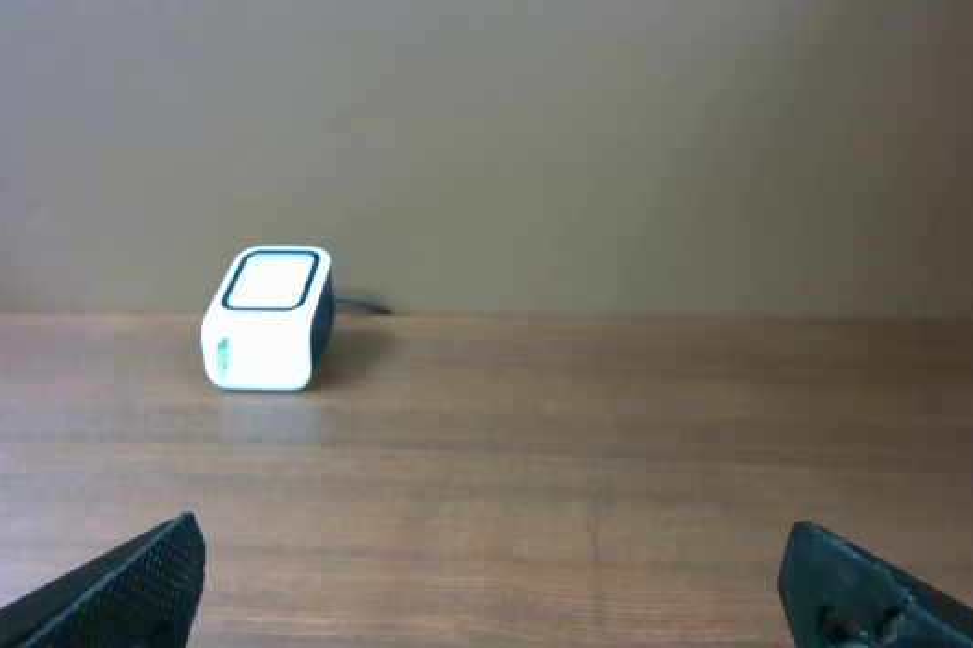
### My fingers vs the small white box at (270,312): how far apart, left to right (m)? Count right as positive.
-0.184

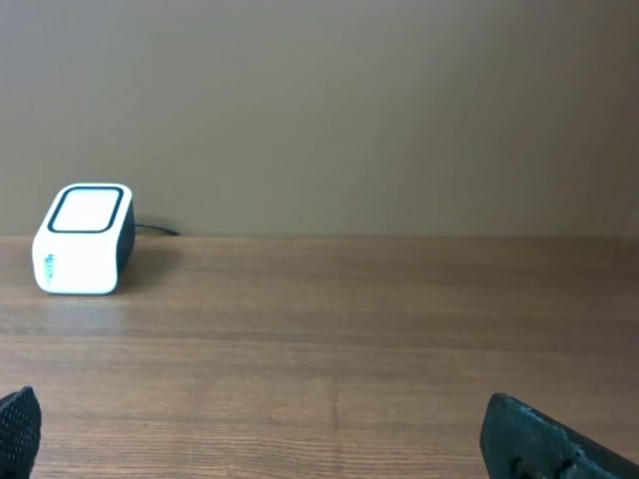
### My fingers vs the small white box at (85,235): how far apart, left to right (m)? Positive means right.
-0.190

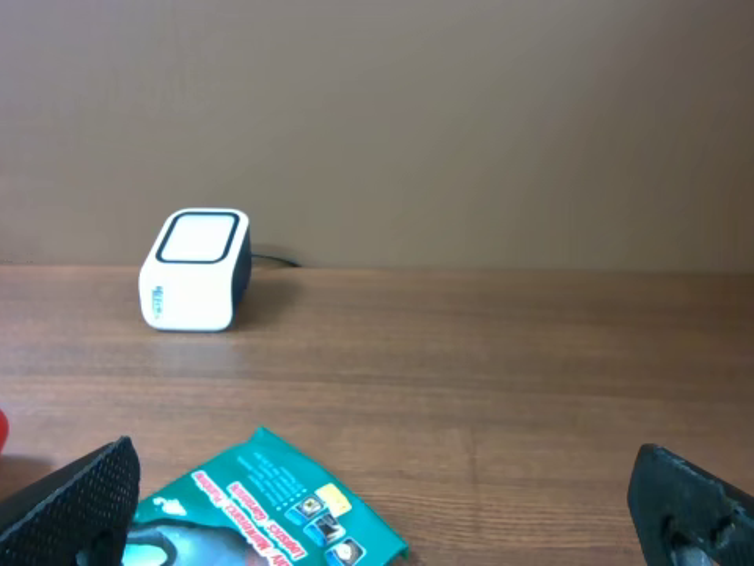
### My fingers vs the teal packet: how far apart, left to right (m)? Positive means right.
-0.071

